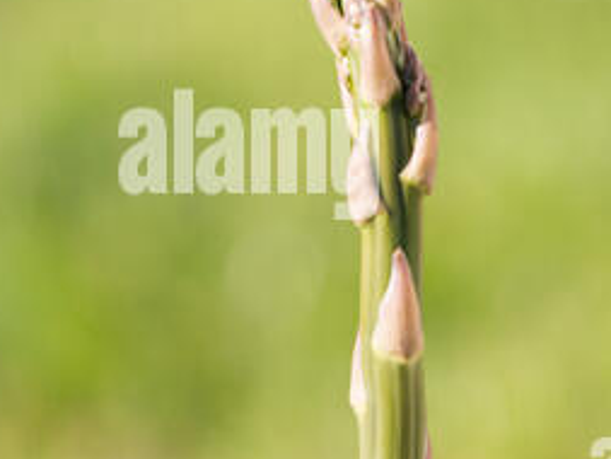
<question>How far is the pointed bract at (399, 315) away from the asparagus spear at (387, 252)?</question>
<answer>1.4 cm</answer>
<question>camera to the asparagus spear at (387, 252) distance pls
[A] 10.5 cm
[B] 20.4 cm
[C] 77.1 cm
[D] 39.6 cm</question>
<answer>D</answer>
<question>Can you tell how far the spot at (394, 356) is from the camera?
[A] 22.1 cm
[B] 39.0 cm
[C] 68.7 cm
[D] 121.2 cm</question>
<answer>B</answer>
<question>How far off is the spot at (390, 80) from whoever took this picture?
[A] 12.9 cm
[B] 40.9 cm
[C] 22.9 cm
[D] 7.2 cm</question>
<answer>B</answer>
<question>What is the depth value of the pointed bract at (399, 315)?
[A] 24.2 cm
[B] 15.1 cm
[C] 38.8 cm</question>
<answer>C</answer>
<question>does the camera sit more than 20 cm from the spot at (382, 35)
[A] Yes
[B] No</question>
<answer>A</answer>
